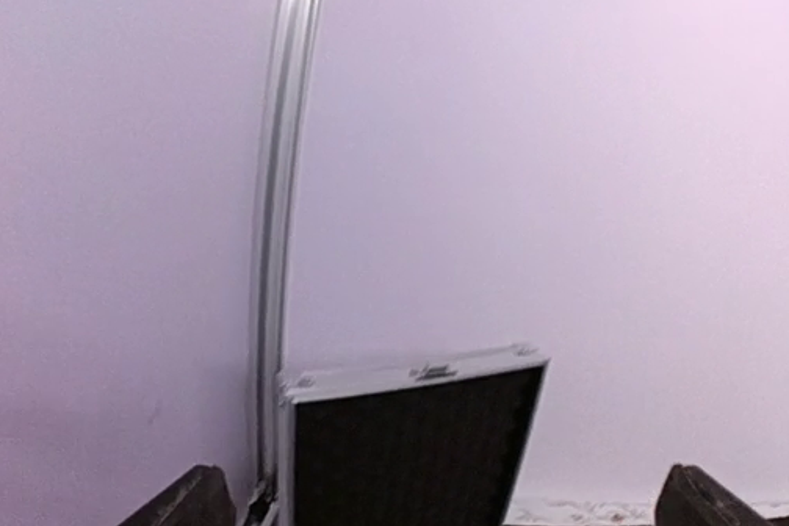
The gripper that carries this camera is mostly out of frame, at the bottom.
**Please estimate how far the case at pixel [401, 456] lies ahead of the gripper tips along its pointing axis. Answer in centimeters. Tell me briefly.**
Estimated 19.5 cm.

**Side of the case at pixel [401, 456] with respect to the end effector: left or right? Tell me briefly.**
Looks like left.

